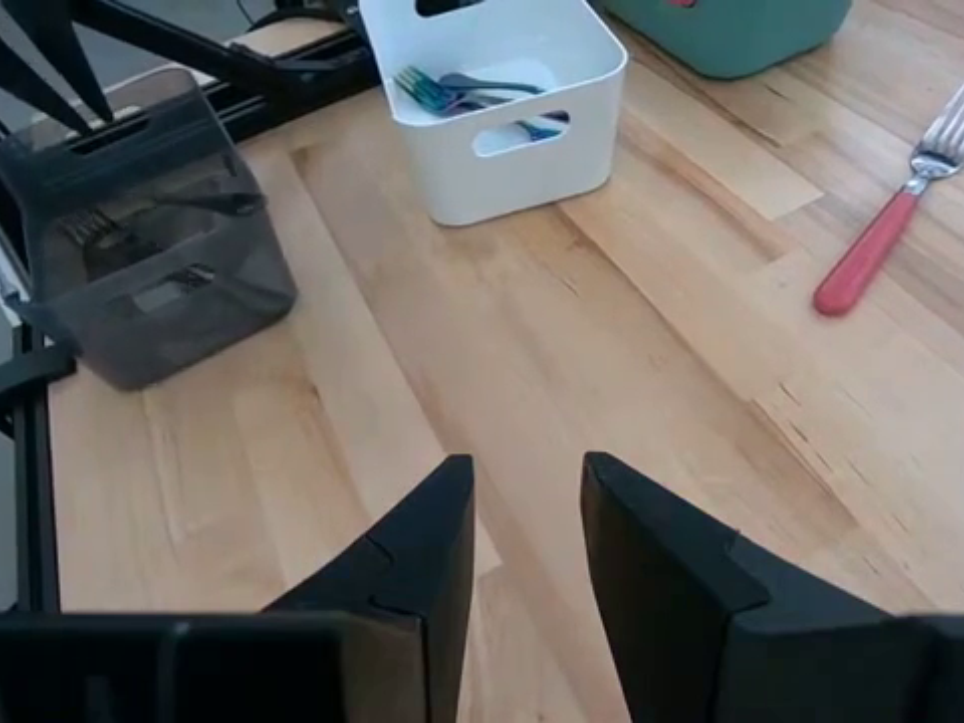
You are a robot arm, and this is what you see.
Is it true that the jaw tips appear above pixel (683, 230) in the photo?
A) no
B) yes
A)
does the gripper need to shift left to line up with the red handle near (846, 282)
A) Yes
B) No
B)
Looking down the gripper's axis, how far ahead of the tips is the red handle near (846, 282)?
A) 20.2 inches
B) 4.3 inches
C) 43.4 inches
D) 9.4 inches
D)
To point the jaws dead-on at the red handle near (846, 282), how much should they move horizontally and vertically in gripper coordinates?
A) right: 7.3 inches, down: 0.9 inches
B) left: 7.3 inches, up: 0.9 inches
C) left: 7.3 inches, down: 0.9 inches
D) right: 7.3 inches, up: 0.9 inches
A)
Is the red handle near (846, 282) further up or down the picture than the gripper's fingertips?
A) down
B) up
B)
